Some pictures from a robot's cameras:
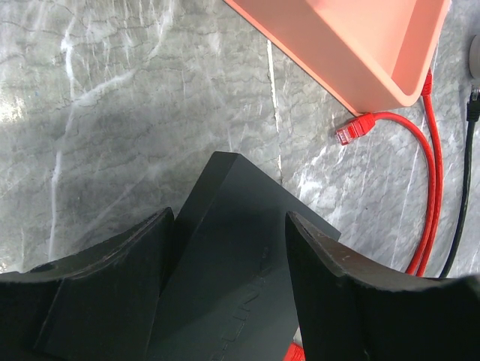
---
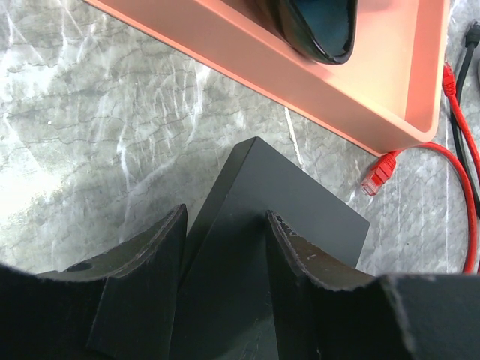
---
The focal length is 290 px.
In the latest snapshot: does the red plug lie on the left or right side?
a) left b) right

b

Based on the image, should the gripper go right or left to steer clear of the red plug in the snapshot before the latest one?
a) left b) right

a

